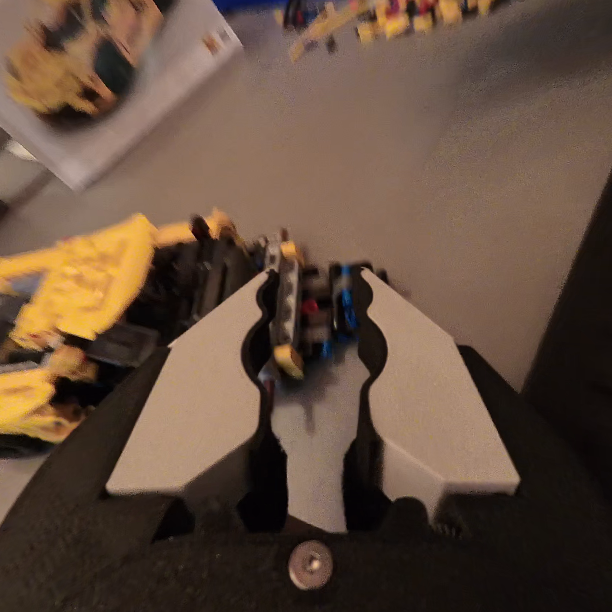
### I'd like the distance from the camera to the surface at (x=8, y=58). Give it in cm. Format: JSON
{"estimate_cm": 32.6}

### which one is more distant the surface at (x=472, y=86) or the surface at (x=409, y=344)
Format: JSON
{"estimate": "surface at (x=472, y=86)"}

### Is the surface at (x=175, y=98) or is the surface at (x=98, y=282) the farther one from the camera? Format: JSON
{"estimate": "surface at (x=175, y=98)"}

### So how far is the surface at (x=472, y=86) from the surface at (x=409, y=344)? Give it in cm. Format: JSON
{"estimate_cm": 26.6}

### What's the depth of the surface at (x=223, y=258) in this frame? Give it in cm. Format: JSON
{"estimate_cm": 19.5}

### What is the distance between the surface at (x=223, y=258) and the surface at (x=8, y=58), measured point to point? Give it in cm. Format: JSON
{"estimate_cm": 30.9}

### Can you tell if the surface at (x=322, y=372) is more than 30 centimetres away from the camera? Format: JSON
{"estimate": false}

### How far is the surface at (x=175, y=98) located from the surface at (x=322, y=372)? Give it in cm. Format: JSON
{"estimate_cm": 39.1}

